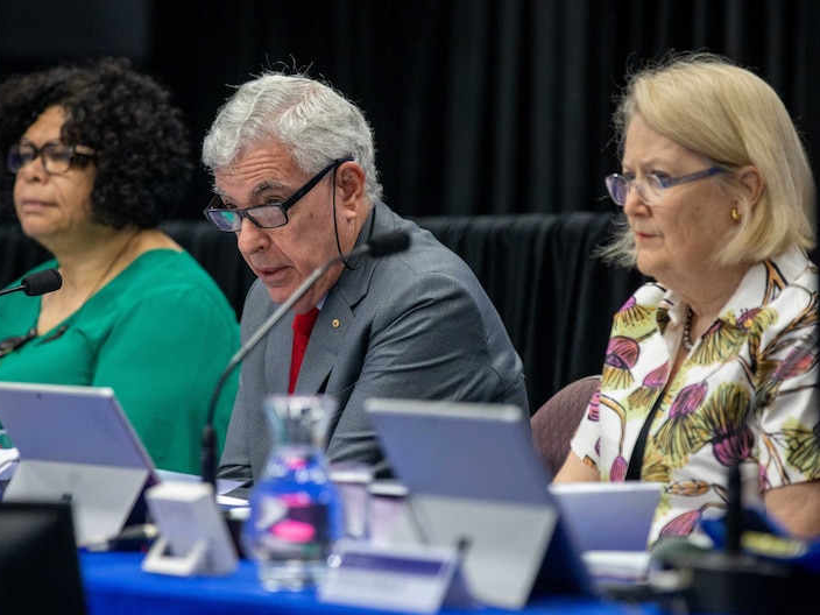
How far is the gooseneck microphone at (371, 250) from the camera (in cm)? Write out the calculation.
Edges: (403, 230), (202, 481)
True span across the line of sight ~ 41.3 cm
Span in pixels = sqrt((403 - 202)**2 + (481 - 230)**2) = 322 px
Focal length ~ 5800 px
Distance from the camera = focal length * true span / span in pixels = 5800 * 41.3 / 322 = 743.9 cm
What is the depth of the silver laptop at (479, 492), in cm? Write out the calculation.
Edges: (366, 403), (594, 597)
True span across the line of sight ~ 36.1 cm
Span in pixels = sqrt((594 - 366)**2 + (597 - 403)**2) = 299 px
Distance from the camera = focal length * true span / span in pixels = 5800 * 36.1 / 299 = 700.3 cm
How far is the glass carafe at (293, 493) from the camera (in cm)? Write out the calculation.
Edges: (293, 395), (293, 591)
True span across the line of sight ~ 23.8 cm
Span in pixels = 591 - 395 = 196 px
Distance from the camera = focal length * true span / span in pixels = 5800 * 23.8 / 196 = 704.3 cm
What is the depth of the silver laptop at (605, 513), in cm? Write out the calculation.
Edges: (549, 490), (661, 488)
True span across the line of sight ~ 13.9 cm
Span in pixels = sqrt((661 - 549)**2 + (490 - 488)**2) = 112 px
Distance from the camera = focal length * true span / span in pixels = 5800 * 13.9 / 112 = 719.8 cm
